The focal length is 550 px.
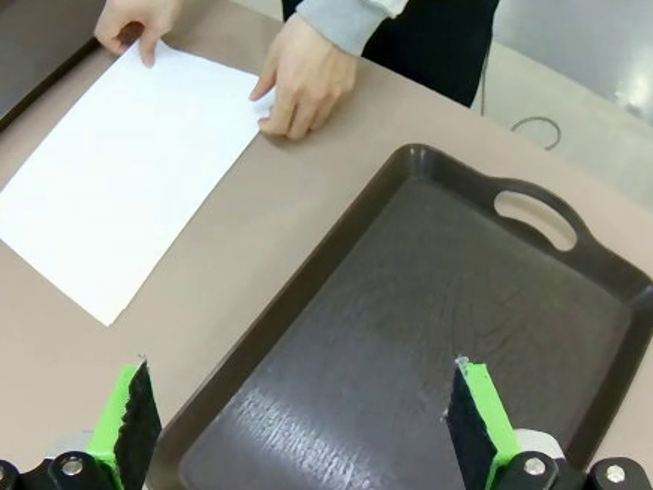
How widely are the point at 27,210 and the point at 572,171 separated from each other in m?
0.54

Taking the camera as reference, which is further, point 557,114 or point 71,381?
point 557,114

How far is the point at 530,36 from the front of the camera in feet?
5.77

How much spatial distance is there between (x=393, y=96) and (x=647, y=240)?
29.2 cm

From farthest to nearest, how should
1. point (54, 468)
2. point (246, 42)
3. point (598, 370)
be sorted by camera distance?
point (246, 42) > point (598, 370) > point (54, 468)

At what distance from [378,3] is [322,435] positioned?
0.36 m

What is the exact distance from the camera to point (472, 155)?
1.653 feet

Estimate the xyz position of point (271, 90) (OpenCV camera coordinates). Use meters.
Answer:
(-0.056, -0.162, 0.556)

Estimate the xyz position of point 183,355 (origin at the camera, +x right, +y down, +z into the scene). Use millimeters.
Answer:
(-122, 97, 454)

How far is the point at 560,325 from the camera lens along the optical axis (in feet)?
1.37

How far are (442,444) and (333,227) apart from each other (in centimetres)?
19.7

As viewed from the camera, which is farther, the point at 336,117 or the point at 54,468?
the point at 336,117

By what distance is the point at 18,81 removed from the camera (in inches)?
23.07

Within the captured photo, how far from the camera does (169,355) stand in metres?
0.46

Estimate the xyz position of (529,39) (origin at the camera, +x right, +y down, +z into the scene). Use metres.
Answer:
(0.728, -0.714, 1.753)

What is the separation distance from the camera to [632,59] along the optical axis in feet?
5.38

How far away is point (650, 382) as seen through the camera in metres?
0.38

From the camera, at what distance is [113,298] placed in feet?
1.50

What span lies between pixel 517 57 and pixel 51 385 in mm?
1742

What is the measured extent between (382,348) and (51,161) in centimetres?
39.2

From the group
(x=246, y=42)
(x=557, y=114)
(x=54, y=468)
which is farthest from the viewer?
(x=557, y=114)

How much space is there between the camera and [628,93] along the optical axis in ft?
5.20

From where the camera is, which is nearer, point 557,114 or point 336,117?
point 336,117
